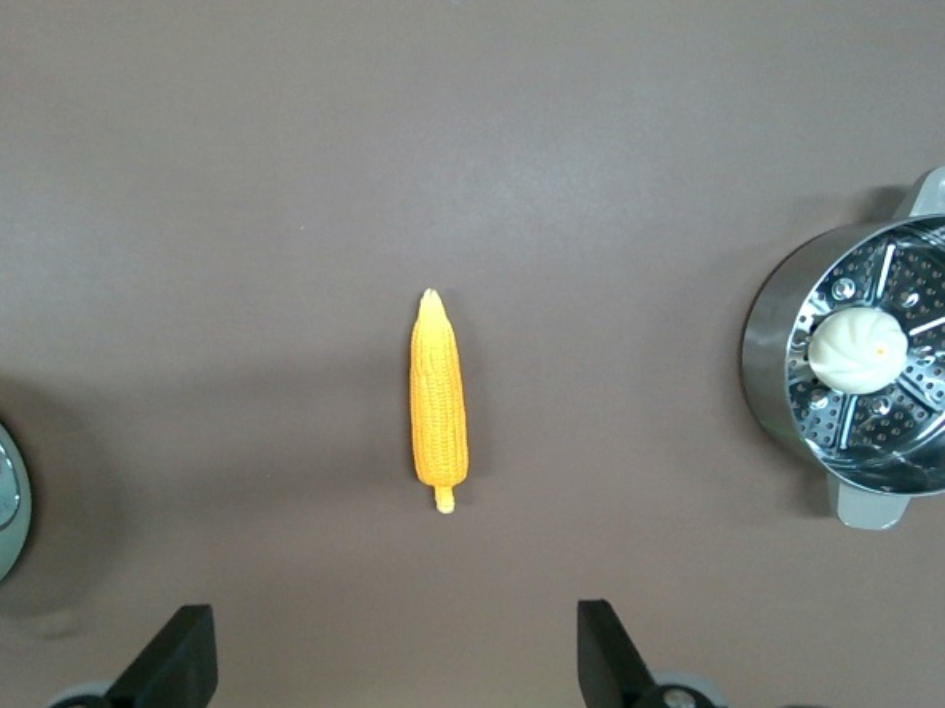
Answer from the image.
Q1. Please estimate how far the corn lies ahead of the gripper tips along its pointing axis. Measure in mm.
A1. 386

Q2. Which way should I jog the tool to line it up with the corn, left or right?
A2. right

